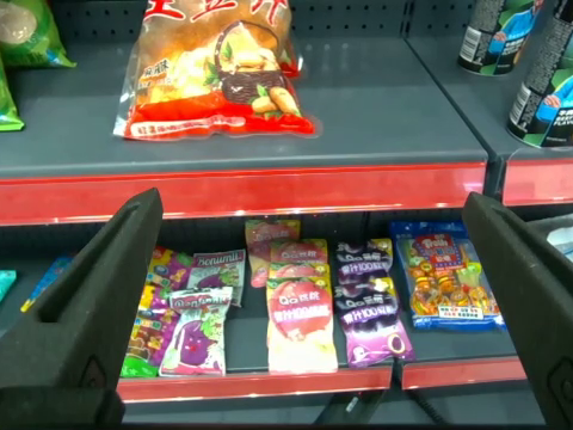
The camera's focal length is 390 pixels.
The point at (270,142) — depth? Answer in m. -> Roughly 0.361 metres from the viewpoint.
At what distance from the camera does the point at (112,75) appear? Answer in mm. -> Depth: 466 millimetres.
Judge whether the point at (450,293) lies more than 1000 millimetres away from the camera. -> no
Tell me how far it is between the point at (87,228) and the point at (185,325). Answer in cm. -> They're about 30.6 centimetres apart.
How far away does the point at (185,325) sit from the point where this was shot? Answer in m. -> The depth is 0.650 metres.
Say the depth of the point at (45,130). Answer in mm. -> It's 380 millimetres away.
